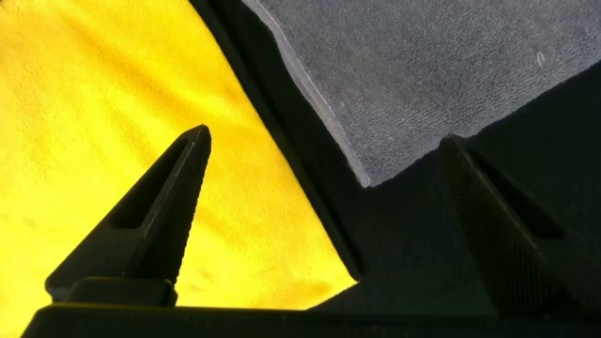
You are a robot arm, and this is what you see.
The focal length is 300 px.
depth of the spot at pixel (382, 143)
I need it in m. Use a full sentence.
From where the picture was taken, the spot at pixel (382, 143) is about 0.203 meters away.

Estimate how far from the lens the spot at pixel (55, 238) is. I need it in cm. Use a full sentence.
From where the picture was taken, the spot at pixel (55, 238) is about 22.0 centimeters away.

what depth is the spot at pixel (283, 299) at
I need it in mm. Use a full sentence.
Looking through the camera, the spot at pixel (283, 299) is about 230 millimeters away.

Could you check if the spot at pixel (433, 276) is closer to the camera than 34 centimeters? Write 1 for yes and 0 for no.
1

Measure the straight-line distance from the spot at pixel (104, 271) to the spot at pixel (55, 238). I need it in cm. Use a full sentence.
The segment joining the spot at pixel (104, 271) and the spot at pixel (55, 238) has a length of 20.5 centimeters.

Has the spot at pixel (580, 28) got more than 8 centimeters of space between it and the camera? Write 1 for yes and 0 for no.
1

